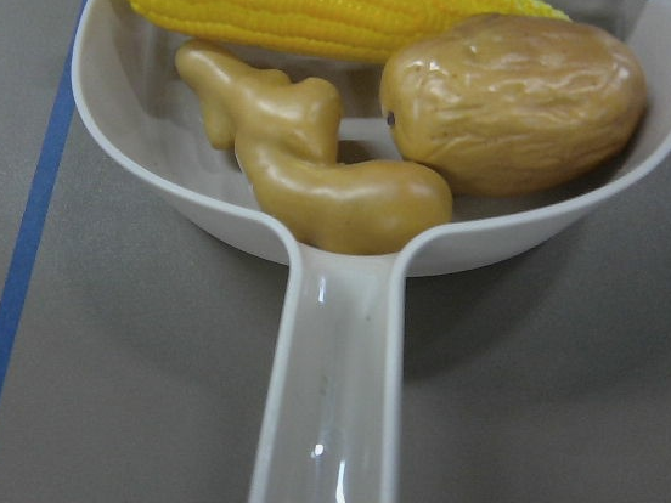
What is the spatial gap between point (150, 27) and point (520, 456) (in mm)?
221

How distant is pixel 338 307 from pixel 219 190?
0.334ft

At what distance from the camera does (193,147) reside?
0.781 feet

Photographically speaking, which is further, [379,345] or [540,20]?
[540,20]

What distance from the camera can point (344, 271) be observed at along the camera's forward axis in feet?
0.51

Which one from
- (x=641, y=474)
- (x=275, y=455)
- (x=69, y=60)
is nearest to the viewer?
(x=275, y=455)

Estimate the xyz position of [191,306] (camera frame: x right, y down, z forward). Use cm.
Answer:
(-5.5, 2.1, 21.5)

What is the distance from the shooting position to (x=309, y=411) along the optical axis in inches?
5.42

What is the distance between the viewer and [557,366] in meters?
0.20

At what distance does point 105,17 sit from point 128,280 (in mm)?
102

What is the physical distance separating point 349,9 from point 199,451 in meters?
0.17

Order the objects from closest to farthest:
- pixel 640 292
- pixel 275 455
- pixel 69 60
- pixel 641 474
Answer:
1. pixel 275 455
2. pixel 641 474
3. pixel 640 292
4. pixel 69 60

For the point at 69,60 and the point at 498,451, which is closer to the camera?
the point at 498,451

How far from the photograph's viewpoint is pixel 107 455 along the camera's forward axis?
197mm

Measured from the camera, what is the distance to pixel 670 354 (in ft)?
0.66

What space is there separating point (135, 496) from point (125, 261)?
0.09 m

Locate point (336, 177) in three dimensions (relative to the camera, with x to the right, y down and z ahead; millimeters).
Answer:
(0, -24, 187)

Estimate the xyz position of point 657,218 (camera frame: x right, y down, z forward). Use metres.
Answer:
(0.122, -0.013, 0.218)

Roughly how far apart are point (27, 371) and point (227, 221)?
0.11 metres

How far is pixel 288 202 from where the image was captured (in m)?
0.19

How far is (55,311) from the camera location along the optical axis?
0.22 metres

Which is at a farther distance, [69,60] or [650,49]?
[69,60]

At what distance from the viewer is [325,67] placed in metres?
0.25
